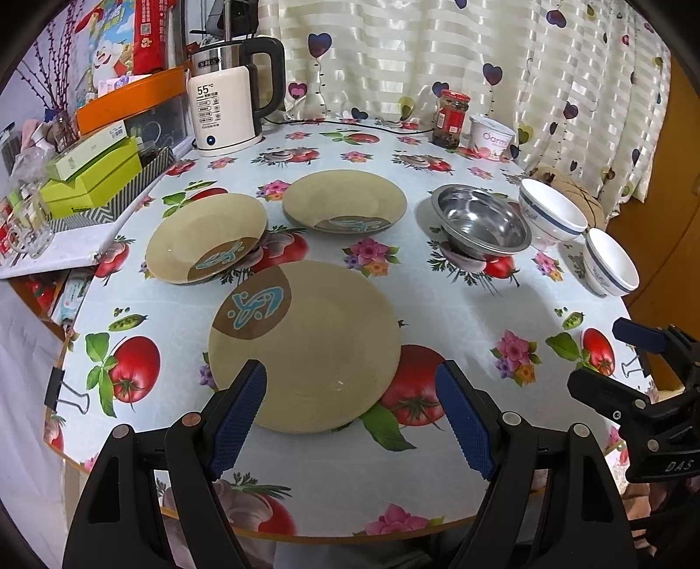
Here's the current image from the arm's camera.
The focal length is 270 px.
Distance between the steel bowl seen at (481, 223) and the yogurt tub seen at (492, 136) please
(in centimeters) 32.9
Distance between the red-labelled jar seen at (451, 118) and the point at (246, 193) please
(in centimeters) 44.2
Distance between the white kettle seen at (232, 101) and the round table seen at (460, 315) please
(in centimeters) 50.7
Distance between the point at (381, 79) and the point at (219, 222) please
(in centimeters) 53.0
